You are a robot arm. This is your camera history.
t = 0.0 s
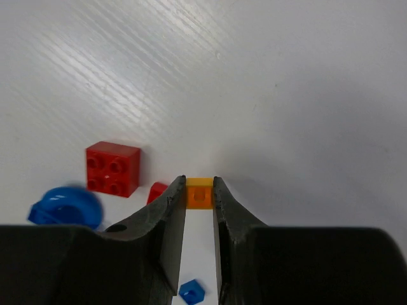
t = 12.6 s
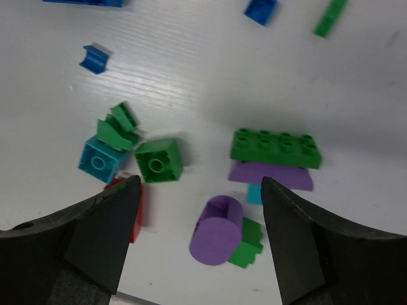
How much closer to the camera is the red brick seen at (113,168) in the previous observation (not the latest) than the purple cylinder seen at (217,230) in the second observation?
49 mm.
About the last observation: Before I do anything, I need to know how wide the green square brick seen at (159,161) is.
37 mm.
